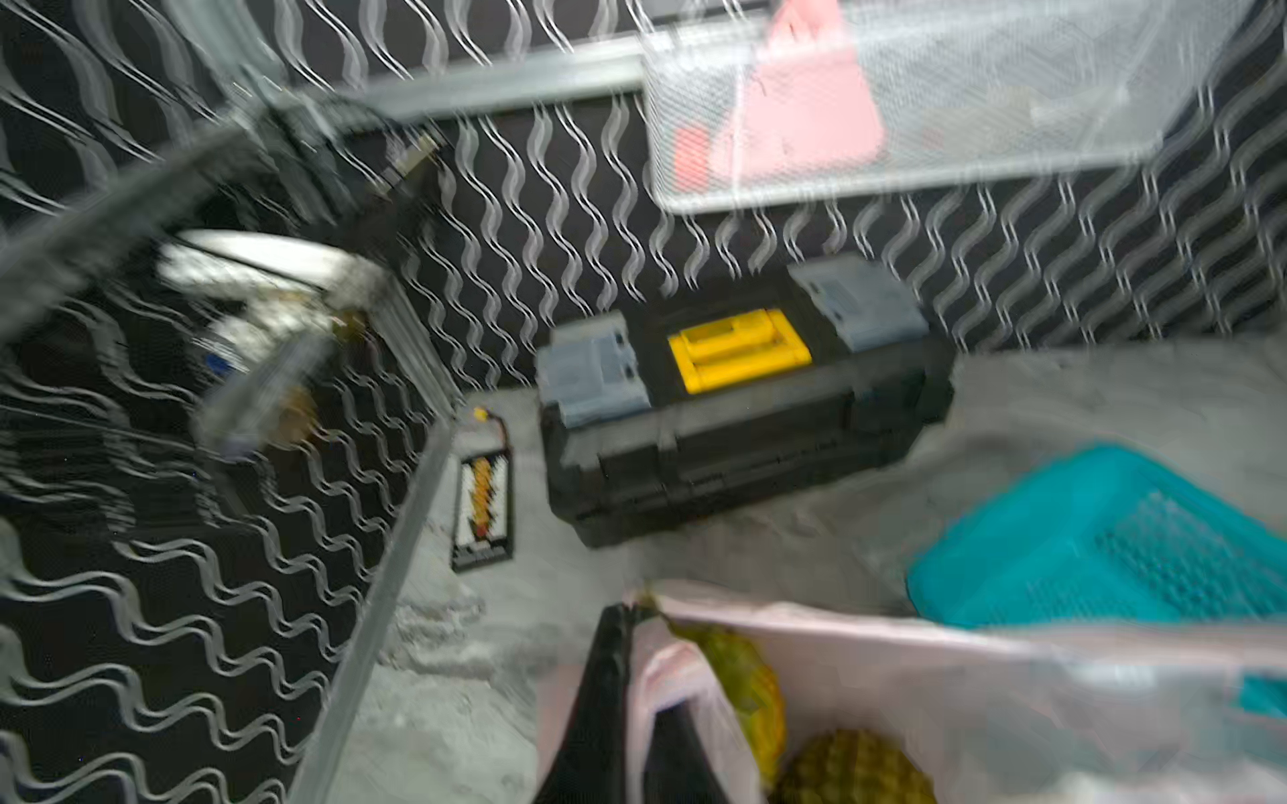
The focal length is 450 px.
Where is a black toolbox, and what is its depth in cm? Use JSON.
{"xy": [645, 470], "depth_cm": 39.3}
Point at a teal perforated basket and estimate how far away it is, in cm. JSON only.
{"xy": [1106, 540], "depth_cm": 43.9}
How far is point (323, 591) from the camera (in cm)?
44.8
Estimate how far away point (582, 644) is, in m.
0.446
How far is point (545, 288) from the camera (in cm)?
60.7
